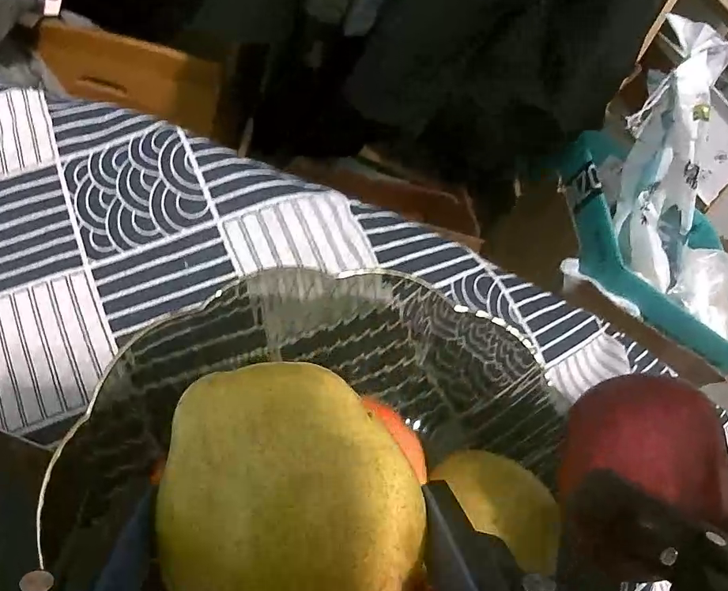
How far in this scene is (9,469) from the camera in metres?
0.148

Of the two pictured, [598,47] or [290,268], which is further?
[598,47]

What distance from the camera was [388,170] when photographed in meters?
0.751

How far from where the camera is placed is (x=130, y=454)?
0.178 m

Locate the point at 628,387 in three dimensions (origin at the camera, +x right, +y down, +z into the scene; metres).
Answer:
(0.087, 0.026, 0.139)

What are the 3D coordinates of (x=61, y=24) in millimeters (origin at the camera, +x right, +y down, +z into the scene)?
(-430, -437, 550)

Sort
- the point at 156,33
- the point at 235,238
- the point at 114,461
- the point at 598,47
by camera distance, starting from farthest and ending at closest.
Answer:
the point at 156,33
the point at 598,47
the point at 235,238
the point at 114,461

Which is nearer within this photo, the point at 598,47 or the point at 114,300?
the point at 114,300

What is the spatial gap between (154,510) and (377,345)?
17.0cm

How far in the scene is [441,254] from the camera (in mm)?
295

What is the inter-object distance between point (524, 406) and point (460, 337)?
0.161 feet

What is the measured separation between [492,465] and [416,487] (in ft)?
0.307

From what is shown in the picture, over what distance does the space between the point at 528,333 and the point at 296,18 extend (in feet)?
1.265

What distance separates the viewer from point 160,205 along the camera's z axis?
0.239 m

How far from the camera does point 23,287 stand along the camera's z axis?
19.6cm

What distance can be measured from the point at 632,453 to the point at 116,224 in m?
0.249

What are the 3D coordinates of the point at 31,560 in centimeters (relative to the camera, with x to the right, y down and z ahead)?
(-12.4, 9.9, 13.1)

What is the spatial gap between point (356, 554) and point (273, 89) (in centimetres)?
72.4

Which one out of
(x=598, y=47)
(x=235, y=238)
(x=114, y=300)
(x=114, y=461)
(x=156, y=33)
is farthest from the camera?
(x=156, y=33)

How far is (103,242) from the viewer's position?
0.734 feet

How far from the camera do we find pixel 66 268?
0.691 ft

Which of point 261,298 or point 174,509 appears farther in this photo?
point 261,298

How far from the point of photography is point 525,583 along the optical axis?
2.87 inches
